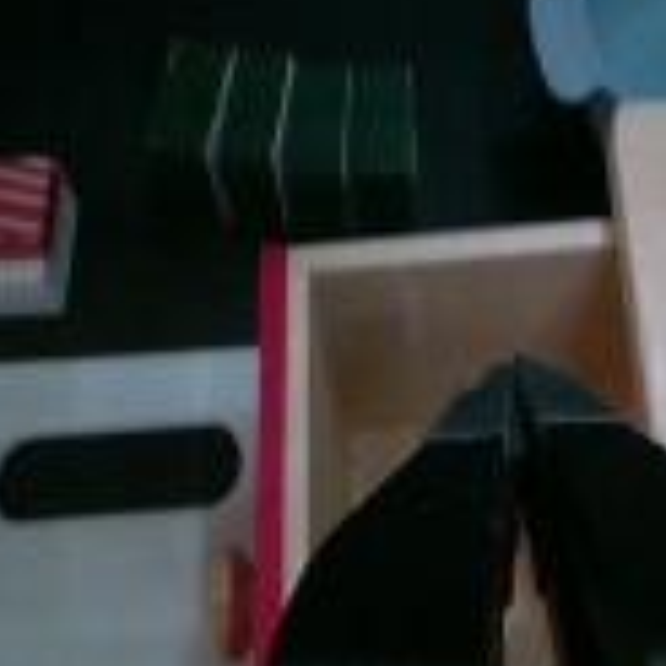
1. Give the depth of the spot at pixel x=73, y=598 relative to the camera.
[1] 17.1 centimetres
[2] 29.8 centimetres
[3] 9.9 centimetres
2
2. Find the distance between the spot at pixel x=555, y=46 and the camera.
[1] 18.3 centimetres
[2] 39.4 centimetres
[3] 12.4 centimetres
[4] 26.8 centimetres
4
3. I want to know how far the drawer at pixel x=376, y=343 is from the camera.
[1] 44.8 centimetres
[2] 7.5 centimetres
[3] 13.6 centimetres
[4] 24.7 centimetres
4
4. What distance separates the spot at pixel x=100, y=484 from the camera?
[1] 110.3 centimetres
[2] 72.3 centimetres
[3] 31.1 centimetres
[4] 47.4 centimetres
3
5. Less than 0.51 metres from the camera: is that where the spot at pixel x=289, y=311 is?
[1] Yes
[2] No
1
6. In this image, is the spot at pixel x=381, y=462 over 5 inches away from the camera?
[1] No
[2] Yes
2
